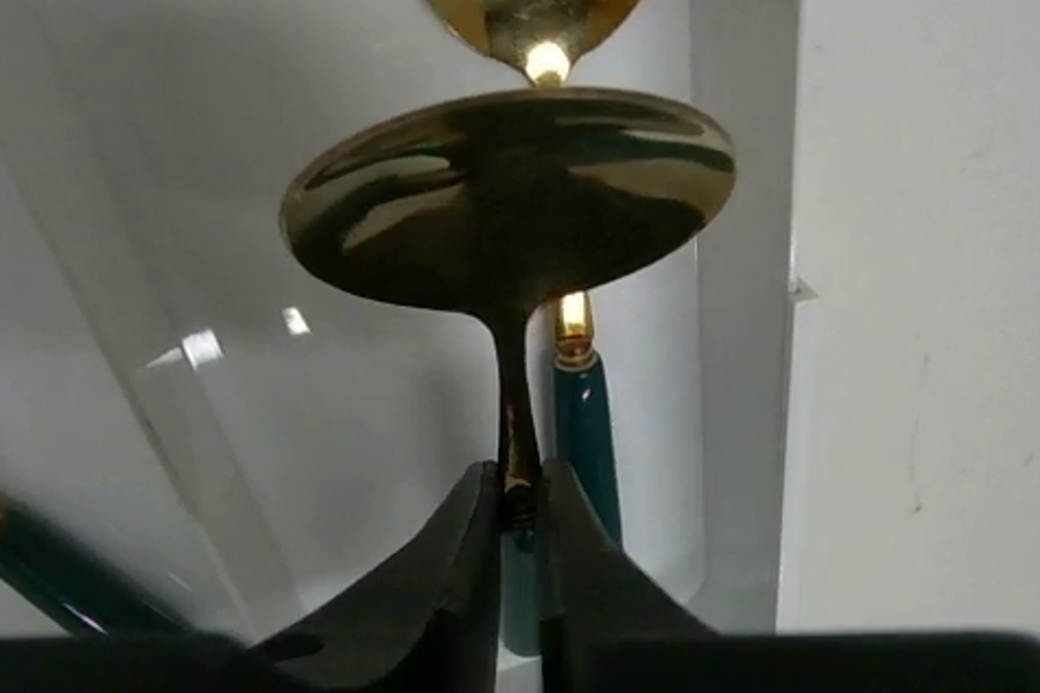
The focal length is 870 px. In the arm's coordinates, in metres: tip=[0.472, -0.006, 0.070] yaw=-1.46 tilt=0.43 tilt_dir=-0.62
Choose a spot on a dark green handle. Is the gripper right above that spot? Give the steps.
Dark green handle: at (95, 602)
Spot straight below the gripper: (479, 379)
Gap right in the picture ≈ -0.080 m
Gap up in the picture ≈ -0.033 m
Picture right, in the arm's axes = (cos(yaw), sin(yaw)) = (cos(-1.46), sin(-1.46)) = (0.111, -0.994)
Picture up, in the arm's axes = (-sin(yaw), cos(yaw)) = (0.994, 0.111)
Move = gap right × picture right + gap up × picture up = -0.080 × (0.111, -0.994) + (-0.033) × (0.994, 0.111) = (-0.042, 0.076) m
Goal = tip + move = (0.472, -0.006) + (-0.042, 0.076) = (0.430, 0.070) m
Length of the move = √((-0.042)² + 0.076²) = 0.087 m
Lined up (within 0.02 m)? 0.087 ≥ 0.02, so no
